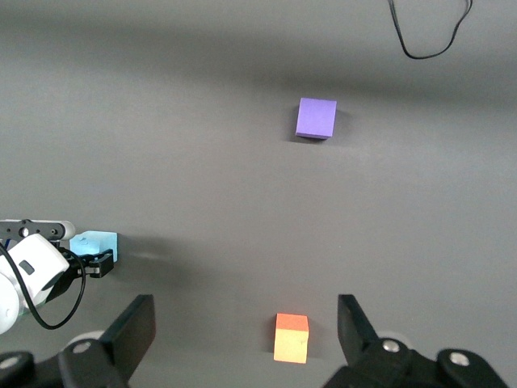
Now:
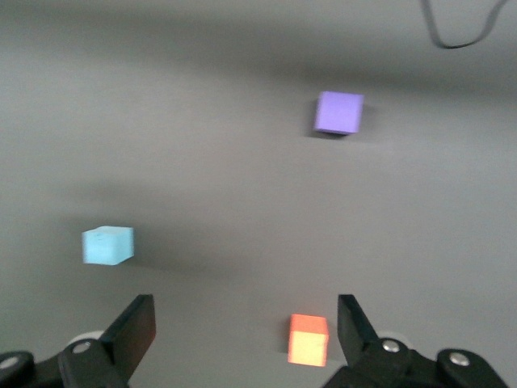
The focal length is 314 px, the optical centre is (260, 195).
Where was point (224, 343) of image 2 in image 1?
[210, 344]
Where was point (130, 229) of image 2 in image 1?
[114, 234]
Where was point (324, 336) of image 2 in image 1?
[305, 334]
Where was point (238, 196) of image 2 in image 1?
[222, 199]
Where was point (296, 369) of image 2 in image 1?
[280, 367]
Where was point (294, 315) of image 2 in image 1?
[278, 314]
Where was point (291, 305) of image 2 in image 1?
[274, 304]
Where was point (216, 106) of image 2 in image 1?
[200, 112]
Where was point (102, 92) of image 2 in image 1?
[89, 99]
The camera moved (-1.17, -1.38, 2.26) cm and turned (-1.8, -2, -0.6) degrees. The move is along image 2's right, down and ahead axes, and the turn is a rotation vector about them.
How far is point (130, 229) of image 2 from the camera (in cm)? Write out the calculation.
Same point in image 1: (114, 234)
Lens distortion: small
With the camera's turn undone = (114, 234) rotated by (1.8, 2, 0.6) degrees = (127, 222)
Shift in y = 222 - 229 = -7 px, too small to triangulate
Depth ≈ 62.8 cm
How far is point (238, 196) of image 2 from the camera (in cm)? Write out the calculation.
Same point in image 1: (222, 199)
Lens distortion: small
With the camera's turn undone = (222, 199) rotated by (1.8, 2, 0.6) degrees = (233, 189)
Shift in y = 189 - 196 = -7 px, too small to triangulate
Depth ≈ 59.4 cm
